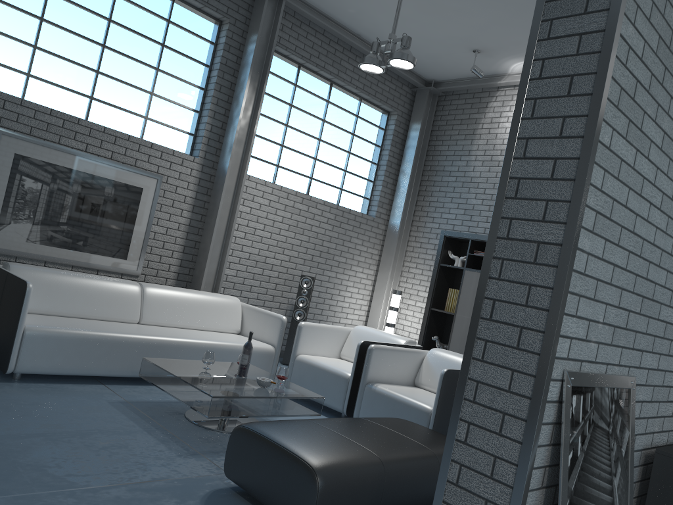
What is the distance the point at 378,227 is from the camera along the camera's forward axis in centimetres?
803

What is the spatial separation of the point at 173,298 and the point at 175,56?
253 cm

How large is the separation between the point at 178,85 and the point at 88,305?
2.56m

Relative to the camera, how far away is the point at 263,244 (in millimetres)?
6720

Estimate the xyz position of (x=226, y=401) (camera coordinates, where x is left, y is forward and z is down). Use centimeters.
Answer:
(64, 339, 87)

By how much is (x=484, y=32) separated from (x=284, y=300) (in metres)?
3.76

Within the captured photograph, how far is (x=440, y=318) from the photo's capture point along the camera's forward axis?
7110mm

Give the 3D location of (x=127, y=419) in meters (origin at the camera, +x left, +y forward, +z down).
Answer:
(1.27, 3.54, 1.01)

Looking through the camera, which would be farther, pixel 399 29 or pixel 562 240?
pixel 399 29

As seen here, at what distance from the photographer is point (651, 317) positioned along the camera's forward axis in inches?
96.6

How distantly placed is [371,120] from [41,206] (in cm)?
445

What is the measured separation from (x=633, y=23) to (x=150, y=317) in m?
4.19

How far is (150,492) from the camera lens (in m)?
2.61

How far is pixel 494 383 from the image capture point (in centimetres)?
196

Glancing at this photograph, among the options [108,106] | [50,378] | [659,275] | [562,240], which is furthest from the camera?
[108,106]

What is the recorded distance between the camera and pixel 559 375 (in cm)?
191

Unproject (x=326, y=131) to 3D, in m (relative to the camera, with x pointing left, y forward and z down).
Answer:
(0.13, 7.44, -1.54)

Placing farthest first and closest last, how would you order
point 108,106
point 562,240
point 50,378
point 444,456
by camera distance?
point 108,106
point 50,378
point 444,456
point 562,240

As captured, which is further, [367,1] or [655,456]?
[367,1]

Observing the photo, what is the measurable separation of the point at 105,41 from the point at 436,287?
14.4 feet

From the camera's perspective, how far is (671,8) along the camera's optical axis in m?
2.19

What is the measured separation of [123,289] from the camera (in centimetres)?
486

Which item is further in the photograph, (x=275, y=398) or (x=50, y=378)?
(x=50, y=378)
